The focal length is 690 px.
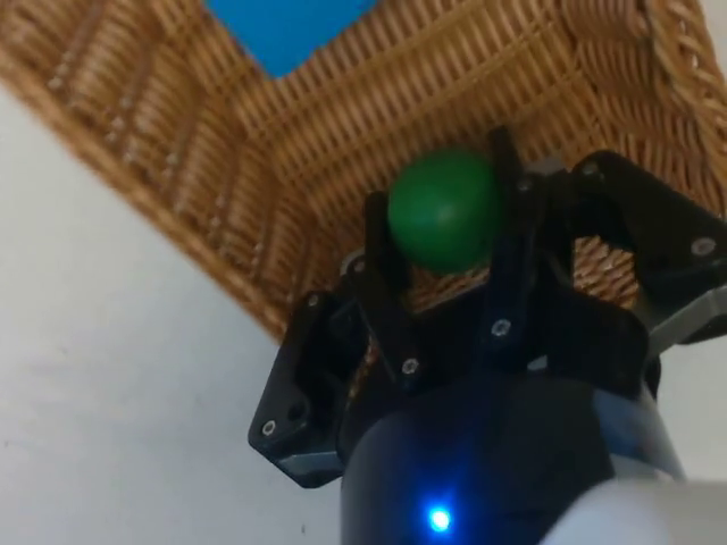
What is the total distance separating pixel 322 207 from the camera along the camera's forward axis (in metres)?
0.309

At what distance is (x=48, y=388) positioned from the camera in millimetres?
417

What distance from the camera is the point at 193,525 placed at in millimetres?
537

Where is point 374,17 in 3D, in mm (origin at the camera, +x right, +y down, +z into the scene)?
(3, -97, 252)

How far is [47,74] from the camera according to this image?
0.217 metres

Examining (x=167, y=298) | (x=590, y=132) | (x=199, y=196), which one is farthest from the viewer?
(x=167, y=298)

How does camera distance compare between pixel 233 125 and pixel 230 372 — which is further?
pixel 230 372

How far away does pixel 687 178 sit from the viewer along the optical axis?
0.273 meters

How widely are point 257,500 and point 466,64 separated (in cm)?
36.8

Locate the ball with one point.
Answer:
[443,211]

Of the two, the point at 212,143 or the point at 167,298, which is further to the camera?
the point at 167,298

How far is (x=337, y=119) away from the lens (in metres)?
0.280

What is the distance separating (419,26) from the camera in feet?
0.837

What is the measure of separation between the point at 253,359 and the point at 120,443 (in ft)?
0.415

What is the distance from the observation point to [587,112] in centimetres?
28.2

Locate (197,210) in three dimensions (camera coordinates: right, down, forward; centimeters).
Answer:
(-6.3, -2.8, 25.7)

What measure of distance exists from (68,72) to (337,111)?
10.0cm

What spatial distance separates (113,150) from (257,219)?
0.067m
